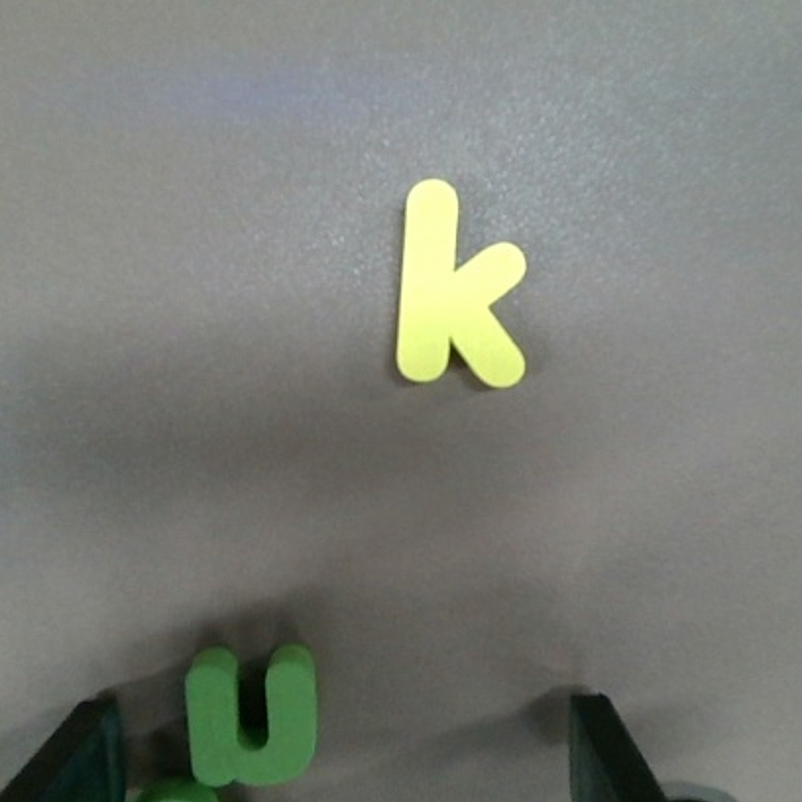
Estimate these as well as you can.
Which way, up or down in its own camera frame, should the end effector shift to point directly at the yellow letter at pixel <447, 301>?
Up
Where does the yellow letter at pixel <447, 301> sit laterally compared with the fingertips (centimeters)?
1.9 cm to the right
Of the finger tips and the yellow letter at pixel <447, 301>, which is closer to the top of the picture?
The yellow letter at pixel <447, 301>
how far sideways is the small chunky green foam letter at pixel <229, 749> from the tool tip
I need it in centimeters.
2.0 cm to the left
